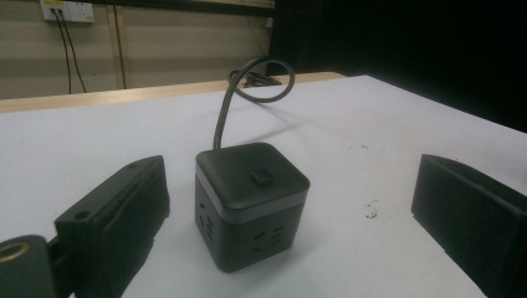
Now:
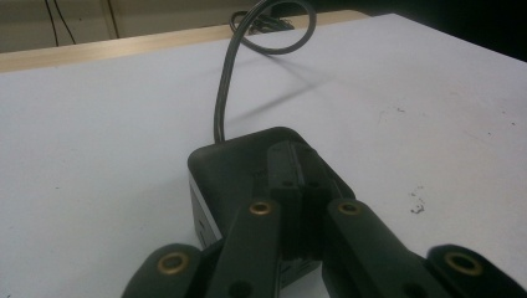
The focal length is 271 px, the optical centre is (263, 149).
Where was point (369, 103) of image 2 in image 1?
[339, 141]
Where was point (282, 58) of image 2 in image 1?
[269, 106]
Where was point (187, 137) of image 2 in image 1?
[190, 158]
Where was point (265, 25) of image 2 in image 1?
[257, 81]
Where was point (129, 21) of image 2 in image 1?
[137, 78]
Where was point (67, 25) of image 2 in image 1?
[82, 78]
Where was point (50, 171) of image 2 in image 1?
[83, 178]
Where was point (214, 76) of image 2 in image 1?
[213, 117]
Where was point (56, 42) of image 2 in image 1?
[69, 91]
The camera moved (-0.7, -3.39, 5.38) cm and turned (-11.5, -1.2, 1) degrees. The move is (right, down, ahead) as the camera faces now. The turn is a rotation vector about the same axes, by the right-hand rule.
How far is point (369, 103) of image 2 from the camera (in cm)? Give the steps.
In image 1: (339, 141)
Lens distortion: small
Without the rotation = (339, 141) rotated by (11.5, 1.2, -1) degrees = (347, 84)
Shift in x = 347 − 369 = -22 px
Pixels from centre = 347 − 263 = 84 px
Depth = (focal length × move right − pixels from centre × move ahead) ÷ shift = (271 × (-0.7) − 84 × 5.38) ÷ (-22) = (-189.7 − 451.92) ÷ (-22) = -641.62 ÷ (-22) = 29.2 cm
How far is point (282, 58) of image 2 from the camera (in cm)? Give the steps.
In image 1: (269, 106)
Lens distortion: small
Without the rotation = (269, 106) rotated by (11.5, 1.2, -1) degrees = (274, 47)
Shift in y = 47 − 58 = -11 px
Pixels from centre = 47 − 149 = -102 px
Depth = (focal length × move down − pixels from centre × move ahead) ÷ shift = (271 × (-3.39) − (-102) × 5.38) ÷ (-11) = (-918.69 − (-548.76)) ÷ (-11) = -369.93 ÷ (-11) = 33.6 cm
